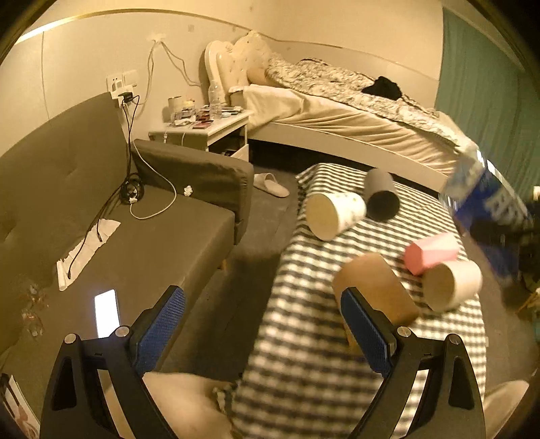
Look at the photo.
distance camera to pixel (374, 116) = 37.2 inches
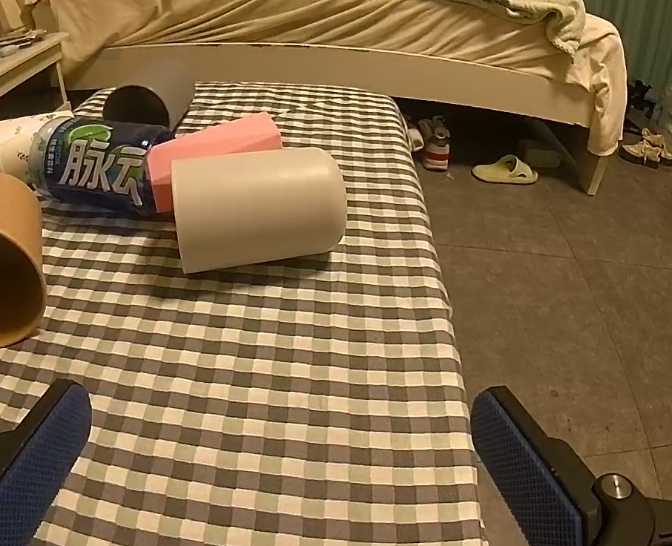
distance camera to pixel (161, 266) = 11.2 inches
